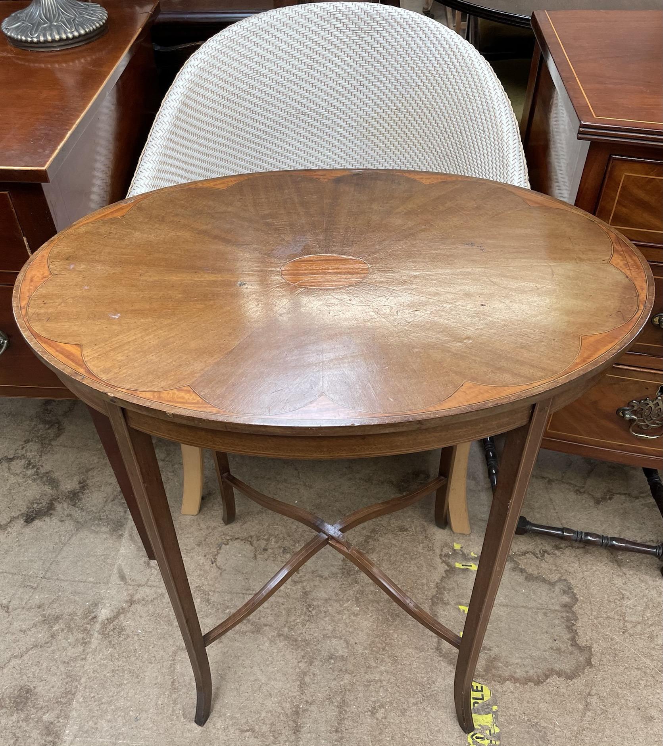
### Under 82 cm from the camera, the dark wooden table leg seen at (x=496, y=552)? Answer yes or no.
No.

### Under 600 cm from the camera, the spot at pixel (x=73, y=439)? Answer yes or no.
Yes.

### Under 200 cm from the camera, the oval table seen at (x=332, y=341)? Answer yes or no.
Yes.

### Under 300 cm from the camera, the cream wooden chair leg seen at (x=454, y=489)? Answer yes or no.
Yes.

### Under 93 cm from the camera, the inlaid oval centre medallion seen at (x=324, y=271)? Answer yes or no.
No.

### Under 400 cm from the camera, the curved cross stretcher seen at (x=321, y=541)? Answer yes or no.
Yes.

